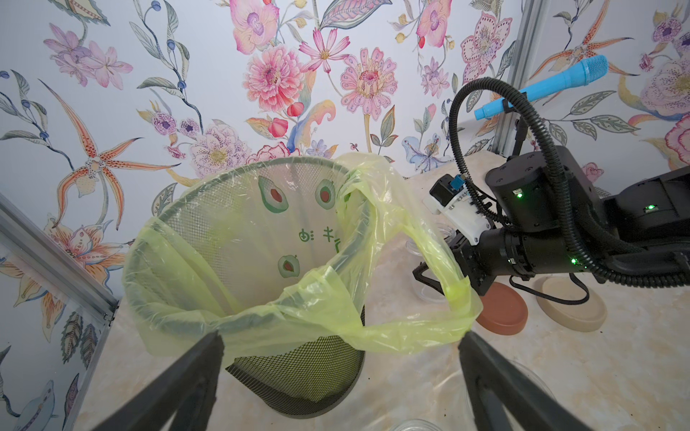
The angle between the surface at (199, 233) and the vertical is 8°.
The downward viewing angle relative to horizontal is 39°.
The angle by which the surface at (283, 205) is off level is 70°.
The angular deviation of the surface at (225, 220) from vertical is 12°.
